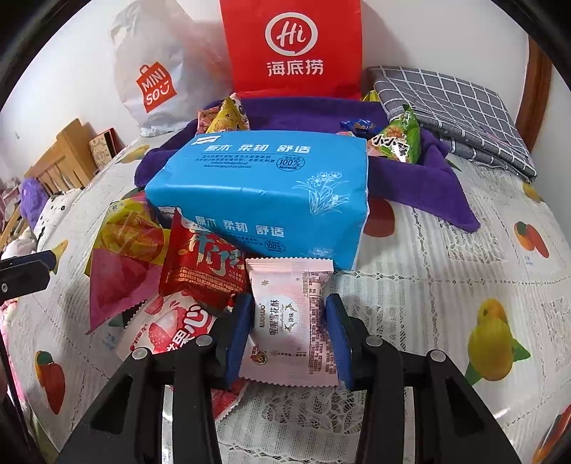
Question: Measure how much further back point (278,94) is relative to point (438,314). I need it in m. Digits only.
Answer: 0.206

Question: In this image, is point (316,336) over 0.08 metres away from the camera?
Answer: Yes

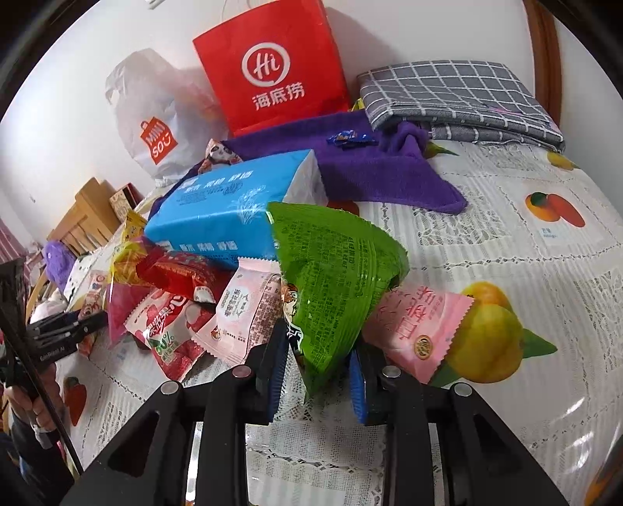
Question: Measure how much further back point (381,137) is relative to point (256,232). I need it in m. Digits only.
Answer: 0.122

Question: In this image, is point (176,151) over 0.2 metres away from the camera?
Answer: Yes

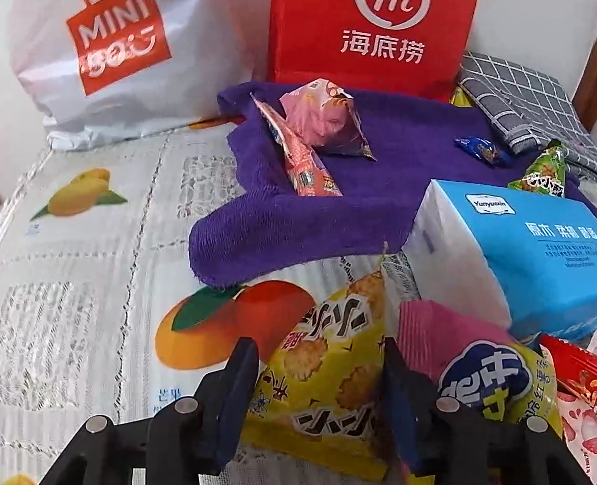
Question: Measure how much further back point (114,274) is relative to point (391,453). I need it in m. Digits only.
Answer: 0.059

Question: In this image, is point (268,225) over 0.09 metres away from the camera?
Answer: Yes

